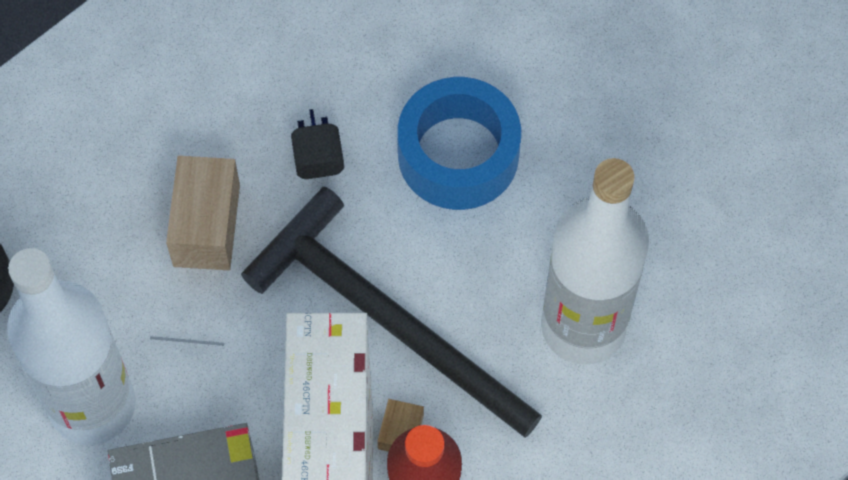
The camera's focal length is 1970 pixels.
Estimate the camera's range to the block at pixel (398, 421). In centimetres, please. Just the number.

169

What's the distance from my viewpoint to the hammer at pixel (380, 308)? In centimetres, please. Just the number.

173

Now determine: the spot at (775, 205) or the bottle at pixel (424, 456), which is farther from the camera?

spot at (775, 205)

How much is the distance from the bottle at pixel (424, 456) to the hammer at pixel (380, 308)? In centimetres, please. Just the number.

22

